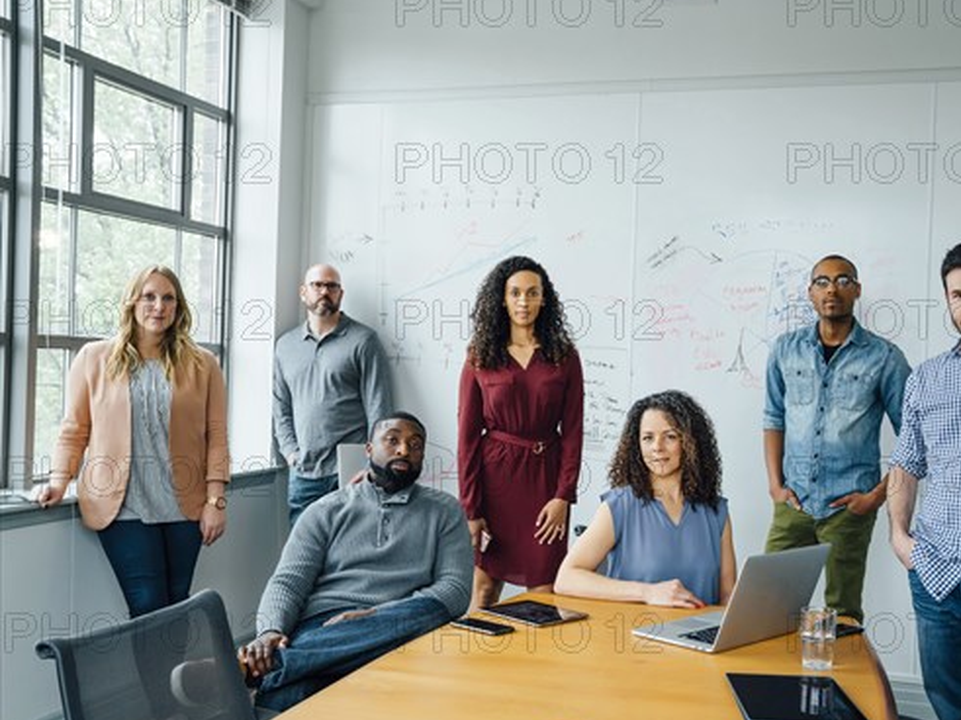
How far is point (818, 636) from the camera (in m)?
2.232
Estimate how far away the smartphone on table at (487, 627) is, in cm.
238.1
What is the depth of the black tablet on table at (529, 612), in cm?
253.9
